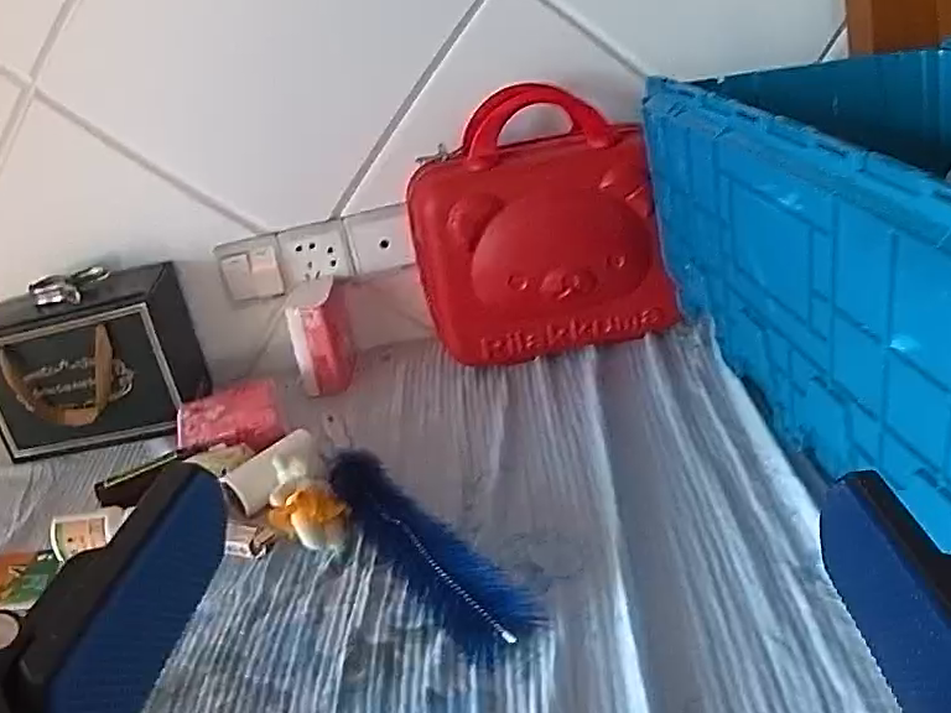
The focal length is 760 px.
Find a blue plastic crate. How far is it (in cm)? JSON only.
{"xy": [916, 338], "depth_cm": 34.8}
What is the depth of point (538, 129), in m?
0.867
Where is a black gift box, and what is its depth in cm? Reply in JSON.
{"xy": [87, 363], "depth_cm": 76.3}
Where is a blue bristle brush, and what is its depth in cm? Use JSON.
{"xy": [434, 548], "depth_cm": 55.4}
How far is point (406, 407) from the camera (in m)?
0.805
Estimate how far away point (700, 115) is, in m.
0.614
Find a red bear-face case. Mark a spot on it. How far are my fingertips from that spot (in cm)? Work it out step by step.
Where the fingertips would meet: at (513, 455), depth ≈ 13.1 cm
Red bear-face case: at (545, 251), depth ≈ 78.3 cm
Ahead = object depth - fingertip depth = 78.3 - 13.1 = 65.2 cm
Right of the fingertips ≈ 3.1 cm
Down from the fingertips ≈ -4.0 cm
Total distance = sqrt(ahead^2 + right^2 + down^2) = sqrt(65.2^2 + 3.1^2 + (-4.0)^2) = 65.4 cm
